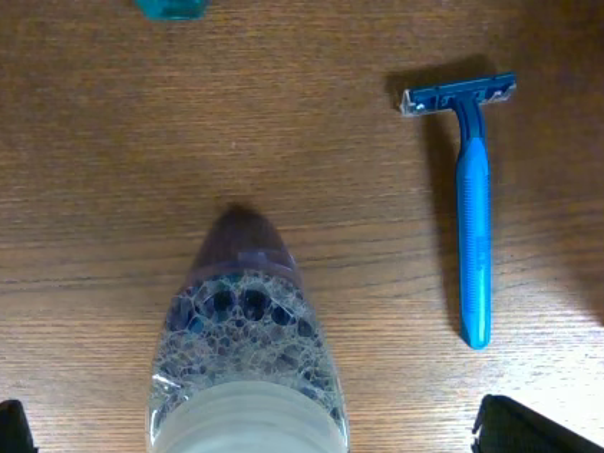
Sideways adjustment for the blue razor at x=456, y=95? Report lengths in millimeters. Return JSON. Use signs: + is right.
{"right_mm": 77}
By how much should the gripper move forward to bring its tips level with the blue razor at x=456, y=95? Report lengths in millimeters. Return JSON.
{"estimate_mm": 119}
